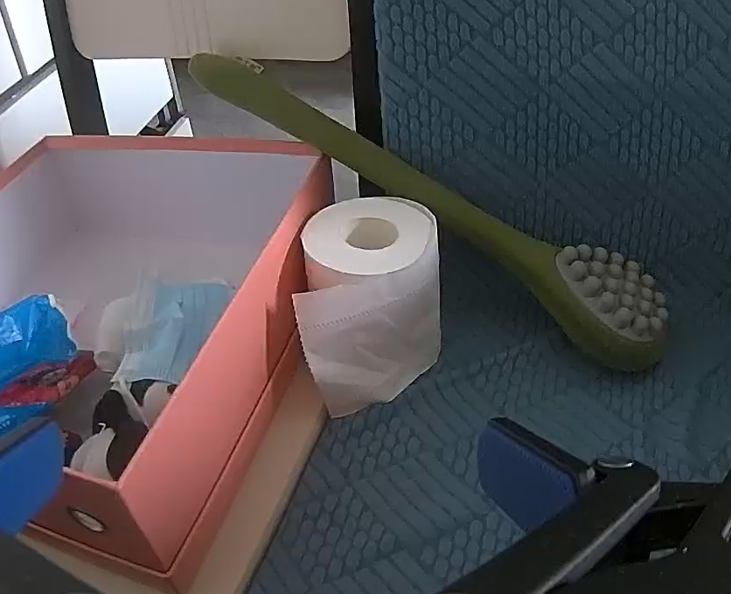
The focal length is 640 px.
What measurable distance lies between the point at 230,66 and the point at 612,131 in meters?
0.304

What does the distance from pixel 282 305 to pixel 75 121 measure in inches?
13.72

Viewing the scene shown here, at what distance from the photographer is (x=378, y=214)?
463 mm

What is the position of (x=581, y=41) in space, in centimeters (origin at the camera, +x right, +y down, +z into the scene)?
(16.0, -17.9, 42.6)

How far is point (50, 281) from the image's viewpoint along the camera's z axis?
1.900 ft

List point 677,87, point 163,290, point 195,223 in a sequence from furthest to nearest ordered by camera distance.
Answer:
point 195,223
point 163,290
point 677,87

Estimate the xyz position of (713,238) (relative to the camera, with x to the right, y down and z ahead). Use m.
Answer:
(0.289, -0.045, 0.483)

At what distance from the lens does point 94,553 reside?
0.339m

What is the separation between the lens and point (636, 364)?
1.481 ft

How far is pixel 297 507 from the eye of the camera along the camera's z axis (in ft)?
1.310

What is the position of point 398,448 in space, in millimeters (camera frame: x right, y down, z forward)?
(23, 101, 432)

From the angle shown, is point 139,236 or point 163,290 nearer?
point 163,290

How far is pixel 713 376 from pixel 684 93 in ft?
0.692

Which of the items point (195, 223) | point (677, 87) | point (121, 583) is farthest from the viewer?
point (195, 223)

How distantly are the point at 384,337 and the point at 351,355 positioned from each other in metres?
0.024

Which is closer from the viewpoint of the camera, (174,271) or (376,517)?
(376,517)

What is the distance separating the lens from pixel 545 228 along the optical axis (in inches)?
20.58

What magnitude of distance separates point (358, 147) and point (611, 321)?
0.746 ft

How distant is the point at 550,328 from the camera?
0.500 meters

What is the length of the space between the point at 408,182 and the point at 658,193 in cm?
20.3

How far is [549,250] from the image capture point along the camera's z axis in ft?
1.543

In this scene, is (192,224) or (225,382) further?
(192,224)

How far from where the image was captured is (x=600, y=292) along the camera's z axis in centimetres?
45.1
